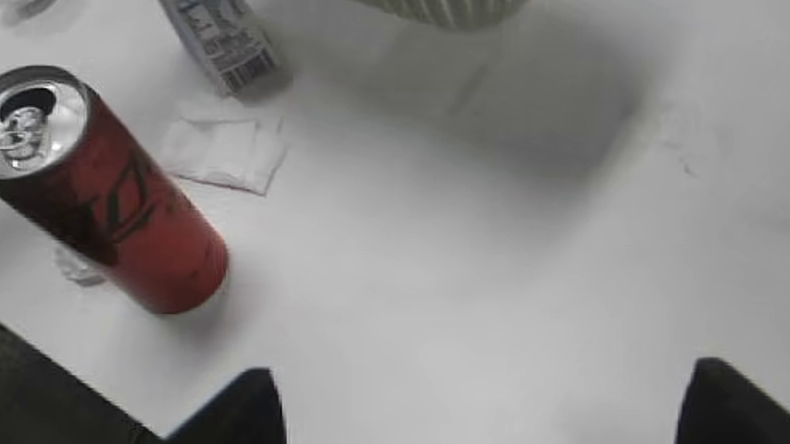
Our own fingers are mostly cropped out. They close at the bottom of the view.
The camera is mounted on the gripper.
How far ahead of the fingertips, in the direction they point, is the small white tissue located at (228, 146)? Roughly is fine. 352 mm
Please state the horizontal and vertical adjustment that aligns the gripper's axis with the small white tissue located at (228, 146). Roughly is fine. left by 142 mm; down by 54 mm
